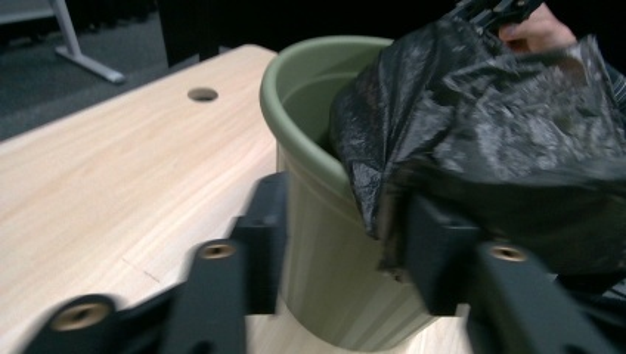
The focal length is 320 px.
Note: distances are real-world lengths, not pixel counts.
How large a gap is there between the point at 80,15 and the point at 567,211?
269.4 cm

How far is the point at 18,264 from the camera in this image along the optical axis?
0.283 metres

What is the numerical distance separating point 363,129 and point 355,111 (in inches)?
0.85

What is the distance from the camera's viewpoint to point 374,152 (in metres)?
0.107

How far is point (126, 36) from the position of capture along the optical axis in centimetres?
212.4

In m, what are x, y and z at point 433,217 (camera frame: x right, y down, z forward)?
(0.028, 0.010, 0.076)

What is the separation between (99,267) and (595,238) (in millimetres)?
348

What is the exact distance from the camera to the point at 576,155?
0.268 ft

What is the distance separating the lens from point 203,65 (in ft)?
2.031

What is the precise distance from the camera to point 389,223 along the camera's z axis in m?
0.094

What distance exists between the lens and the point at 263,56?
0.694m

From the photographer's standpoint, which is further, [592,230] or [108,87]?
[108,87]

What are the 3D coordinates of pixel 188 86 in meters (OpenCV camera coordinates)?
(-0.217, -0.158, 0.556)

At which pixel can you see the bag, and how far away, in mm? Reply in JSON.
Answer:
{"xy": [487, 126], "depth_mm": 87}

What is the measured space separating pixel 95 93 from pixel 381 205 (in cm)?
191.9

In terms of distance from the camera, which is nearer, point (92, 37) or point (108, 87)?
point (108, 87)

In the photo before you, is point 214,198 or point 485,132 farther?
point 214,198

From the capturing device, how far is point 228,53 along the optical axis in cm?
67.8
